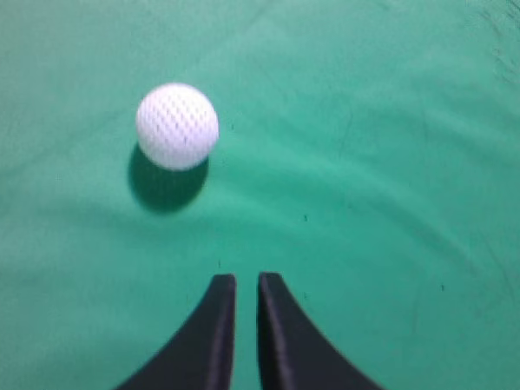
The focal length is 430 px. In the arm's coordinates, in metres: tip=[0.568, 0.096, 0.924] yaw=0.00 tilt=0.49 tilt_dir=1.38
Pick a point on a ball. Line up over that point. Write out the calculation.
Ball: pixel (177, 123)
Spot straight below the gripper: (226, 276)
Error right in the image ≈ -0.026 m
Error up in the image ≈ 0.070 m
Image right, in the arm's axes = (cos(yaw), sin(yaw)) = (cos(0.00), sin(0.00)) = (1.000, 0.000)
Image up, in the arm's axes = (-sin(yaw), cos(yaw)) = (0.000, 1.000)
Move = error right · image right + error up · image up = -0.026 · (1.000, 0.000) + 0.070 · (0.000, 1.000) = (-0.026, 0.070) m
New position = tip + move = (0.568, 0.096) + (-0.026, 0.070) = (0.542, 0.166) m
Length of the move = √((-0.026)² + 0.070²) = 0.075 m
Lined up before moving (within 0.02 m)? 0.075 ≥ 0.02, so no
